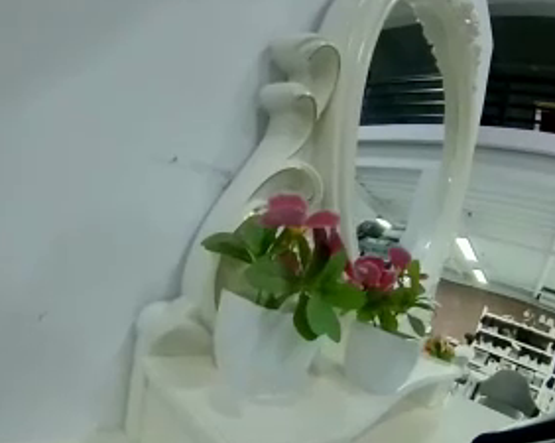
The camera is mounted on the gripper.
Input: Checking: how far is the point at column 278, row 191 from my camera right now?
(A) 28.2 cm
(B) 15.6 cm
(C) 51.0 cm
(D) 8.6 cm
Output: A
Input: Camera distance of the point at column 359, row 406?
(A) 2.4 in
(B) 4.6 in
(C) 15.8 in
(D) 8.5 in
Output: D
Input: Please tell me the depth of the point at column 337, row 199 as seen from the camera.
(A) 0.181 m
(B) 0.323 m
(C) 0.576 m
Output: B
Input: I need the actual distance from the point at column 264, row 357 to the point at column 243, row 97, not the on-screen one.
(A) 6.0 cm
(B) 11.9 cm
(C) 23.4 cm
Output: C
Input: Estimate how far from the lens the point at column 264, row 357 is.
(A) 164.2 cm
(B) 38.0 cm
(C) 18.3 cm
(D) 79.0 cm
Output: C
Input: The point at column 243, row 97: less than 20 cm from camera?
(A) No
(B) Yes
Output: A
